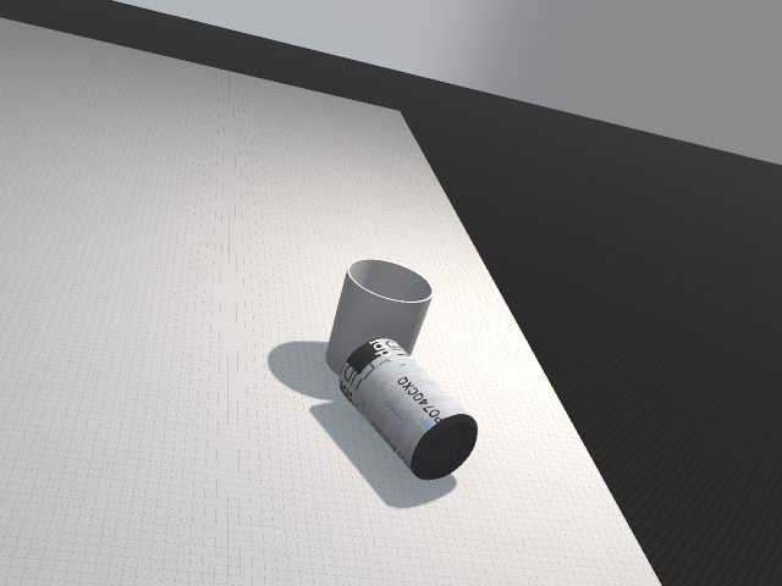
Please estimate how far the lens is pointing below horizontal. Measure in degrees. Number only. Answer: 25
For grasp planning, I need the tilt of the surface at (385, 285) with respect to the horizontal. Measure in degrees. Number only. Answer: 89
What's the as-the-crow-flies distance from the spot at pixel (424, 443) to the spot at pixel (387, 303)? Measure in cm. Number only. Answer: 15
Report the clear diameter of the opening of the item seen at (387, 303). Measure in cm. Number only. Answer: 8
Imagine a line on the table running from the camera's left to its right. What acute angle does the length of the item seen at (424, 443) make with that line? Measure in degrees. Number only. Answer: 56
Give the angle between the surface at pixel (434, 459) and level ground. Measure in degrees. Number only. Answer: 90
